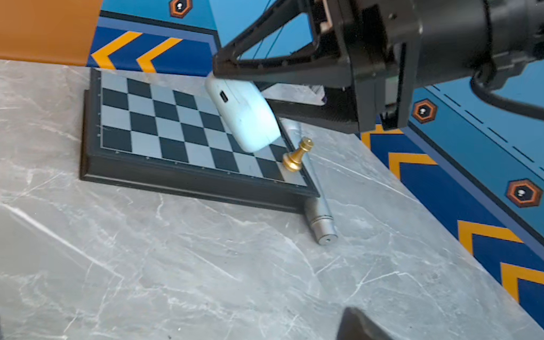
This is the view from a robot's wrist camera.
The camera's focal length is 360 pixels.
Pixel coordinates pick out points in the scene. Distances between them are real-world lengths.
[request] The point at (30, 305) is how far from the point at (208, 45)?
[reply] approx 51.7 cm
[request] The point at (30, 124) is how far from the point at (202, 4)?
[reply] approx 34.9 cm
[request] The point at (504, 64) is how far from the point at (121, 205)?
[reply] approx 32.9 cm
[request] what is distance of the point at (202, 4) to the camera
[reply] 58.2 cm.
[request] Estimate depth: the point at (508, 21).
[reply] Estimated at 19.3 cm.
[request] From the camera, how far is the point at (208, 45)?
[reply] It's 65.7 cm away.
